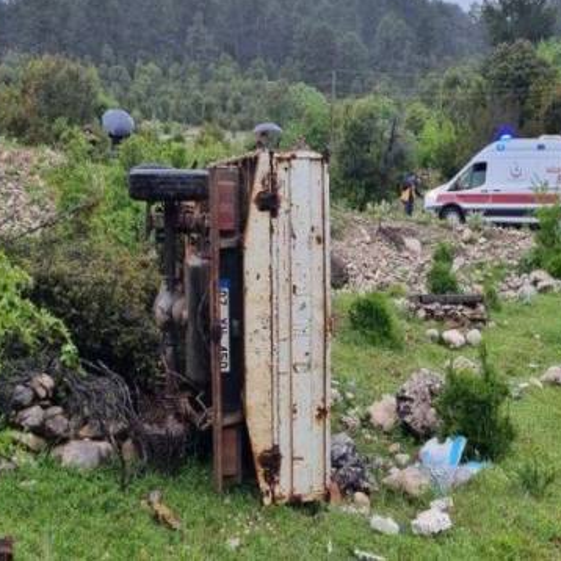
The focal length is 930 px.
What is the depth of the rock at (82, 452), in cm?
518.0
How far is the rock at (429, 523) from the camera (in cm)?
484.0
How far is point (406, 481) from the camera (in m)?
5.387
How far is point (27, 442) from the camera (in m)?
5.266
